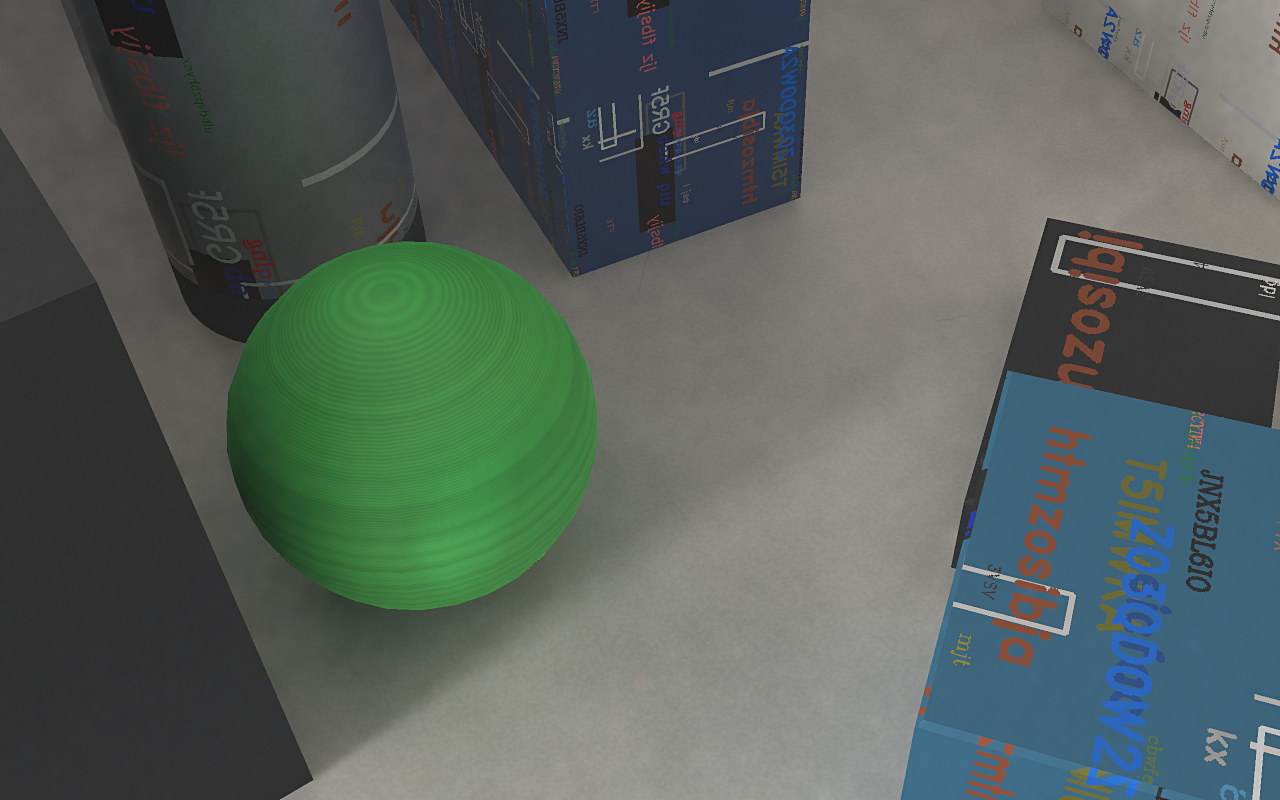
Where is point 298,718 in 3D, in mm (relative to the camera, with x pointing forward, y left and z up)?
(264, 62, -58)

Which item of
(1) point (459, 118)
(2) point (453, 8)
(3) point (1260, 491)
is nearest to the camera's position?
(3) point (1260, 491)

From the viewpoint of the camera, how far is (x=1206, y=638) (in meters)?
0.183

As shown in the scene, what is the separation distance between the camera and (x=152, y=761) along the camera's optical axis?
0.744 feet

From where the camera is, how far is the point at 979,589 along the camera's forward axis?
0.622ft

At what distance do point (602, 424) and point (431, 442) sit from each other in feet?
0.260

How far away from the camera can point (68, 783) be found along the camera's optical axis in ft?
0.716

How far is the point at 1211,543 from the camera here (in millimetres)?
193

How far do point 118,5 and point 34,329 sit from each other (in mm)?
121

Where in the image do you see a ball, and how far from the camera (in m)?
(411, 425), 0.233 m

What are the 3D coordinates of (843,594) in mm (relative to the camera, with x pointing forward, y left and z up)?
(277, -39, -37)

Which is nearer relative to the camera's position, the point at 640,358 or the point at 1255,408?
the point at 1255,408

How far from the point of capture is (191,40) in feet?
0.880

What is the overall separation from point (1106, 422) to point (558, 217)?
15.7cm

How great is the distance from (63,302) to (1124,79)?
29.9 centimetres

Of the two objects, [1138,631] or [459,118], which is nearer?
[1138,631]

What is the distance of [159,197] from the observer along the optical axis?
1.000 ft

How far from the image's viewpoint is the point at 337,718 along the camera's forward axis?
0.866 ft
